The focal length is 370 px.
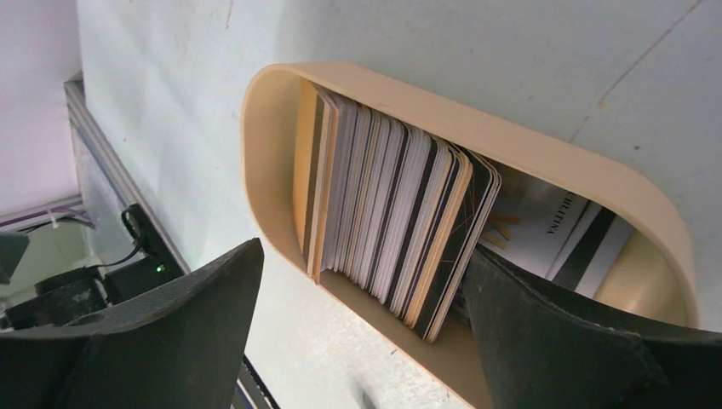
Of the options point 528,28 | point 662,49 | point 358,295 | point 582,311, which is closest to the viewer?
point 582,311

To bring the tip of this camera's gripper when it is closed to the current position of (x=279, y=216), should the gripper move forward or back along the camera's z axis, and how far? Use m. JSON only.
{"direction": "forward", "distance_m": 0.061}

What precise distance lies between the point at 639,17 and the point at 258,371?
1.418 feet

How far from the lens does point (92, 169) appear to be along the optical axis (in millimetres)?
573

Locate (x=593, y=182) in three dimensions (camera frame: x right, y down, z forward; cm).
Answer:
(6.2, -0.6, 9.9)

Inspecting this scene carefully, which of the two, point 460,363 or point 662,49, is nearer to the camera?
point 662,49

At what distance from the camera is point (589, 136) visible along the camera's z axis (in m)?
0.126

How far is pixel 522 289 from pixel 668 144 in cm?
7.1

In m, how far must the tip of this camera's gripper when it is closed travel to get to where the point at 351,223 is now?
0.014

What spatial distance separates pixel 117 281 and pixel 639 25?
19.90 inches

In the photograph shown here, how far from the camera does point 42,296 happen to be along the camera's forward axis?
0.367 metres

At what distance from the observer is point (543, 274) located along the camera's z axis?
0.143m

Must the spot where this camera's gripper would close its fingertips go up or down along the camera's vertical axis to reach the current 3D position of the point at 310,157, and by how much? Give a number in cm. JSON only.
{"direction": "up", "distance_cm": 3.8}

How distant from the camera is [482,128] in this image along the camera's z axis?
126 millimetres

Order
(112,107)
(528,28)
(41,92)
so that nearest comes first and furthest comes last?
1. (528,28)
2. (112,107)
3. (41,92)

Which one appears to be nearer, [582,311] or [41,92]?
[582,311]

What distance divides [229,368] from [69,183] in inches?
29.67

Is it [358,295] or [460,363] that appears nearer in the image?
[460,363]

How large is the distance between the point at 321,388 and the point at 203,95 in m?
0.263

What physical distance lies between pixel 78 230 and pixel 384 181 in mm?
876

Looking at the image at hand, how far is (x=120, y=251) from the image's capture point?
2.059 ft

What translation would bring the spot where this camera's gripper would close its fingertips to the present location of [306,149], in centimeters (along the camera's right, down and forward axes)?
(-2.6, -4.3, 2.4)

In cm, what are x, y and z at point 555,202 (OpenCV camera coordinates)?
(7.0, -0.1, 13.3)

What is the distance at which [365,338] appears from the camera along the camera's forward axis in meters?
0.251

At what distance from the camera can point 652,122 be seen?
0.114 meters

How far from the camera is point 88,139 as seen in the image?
0.533m

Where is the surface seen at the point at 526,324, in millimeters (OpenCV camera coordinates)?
(39, 29, 88)
